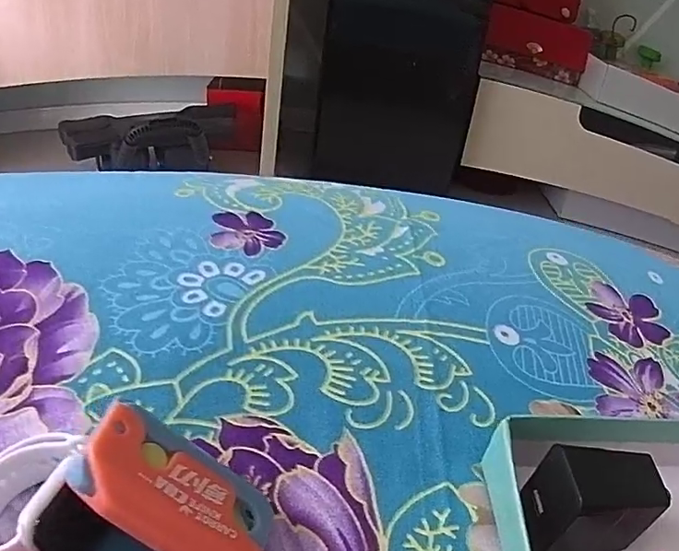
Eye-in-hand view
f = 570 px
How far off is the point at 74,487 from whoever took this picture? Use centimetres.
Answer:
16
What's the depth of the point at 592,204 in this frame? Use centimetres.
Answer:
145
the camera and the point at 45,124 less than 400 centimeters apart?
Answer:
Yes.
